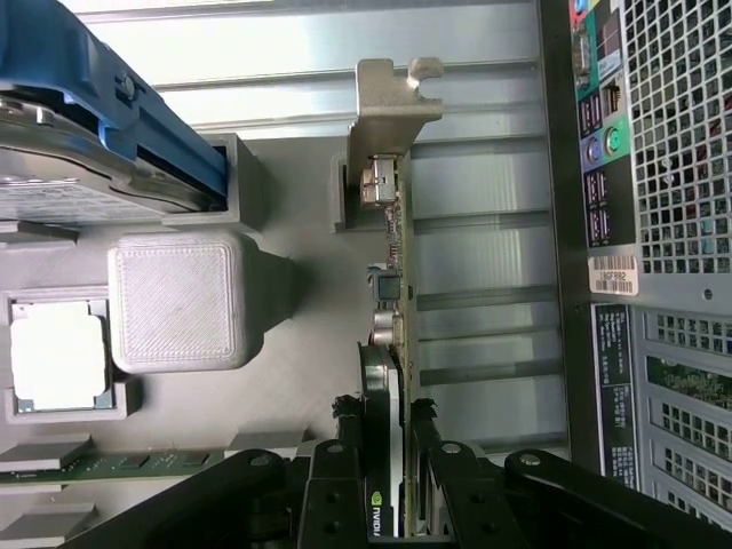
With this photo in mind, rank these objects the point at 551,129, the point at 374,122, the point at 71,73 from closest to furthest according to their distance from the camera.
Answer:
the point at 71,73 < the point at 374,122 < the point at 551,129

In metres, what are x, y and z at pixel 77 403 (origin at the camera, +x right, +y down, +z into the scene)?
(-0.136, 0.058, 0.211)

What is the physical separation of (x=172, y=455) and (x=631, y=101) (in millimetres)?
262

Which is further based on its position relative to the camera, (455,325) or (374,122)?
(455,325)

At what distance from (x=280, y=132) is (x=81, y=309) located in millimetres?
130

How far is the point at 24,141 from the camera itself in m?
0.093

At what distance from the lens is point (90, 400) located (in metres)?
0.211

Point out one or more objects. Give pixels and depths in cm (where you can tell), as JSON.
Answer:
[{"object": "silver bracket", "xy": [390, 104], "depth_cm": 11.7}, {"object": "gpu", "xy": [395, 285], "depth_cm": 15.3}, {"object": "gray holder", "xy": [261, 288]}]

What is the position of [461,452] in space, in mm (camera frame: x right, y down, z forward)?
(22, 39, 103)

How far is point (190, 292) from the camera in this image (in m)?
0.089

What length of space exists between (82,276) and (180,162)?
0.123m

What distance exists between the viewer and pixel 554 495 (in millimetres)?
90

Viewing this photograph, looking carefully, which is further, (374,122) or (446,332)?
(446,332)

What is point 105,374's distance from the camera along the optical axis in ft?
0.695

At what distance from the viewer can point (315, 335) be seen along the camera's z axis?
23.1cm

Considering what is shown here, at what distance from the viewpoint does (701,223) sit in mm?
150

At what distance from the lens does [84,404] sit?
21.1 cm

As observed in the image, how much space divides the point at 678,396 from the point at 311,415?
16.9 cm
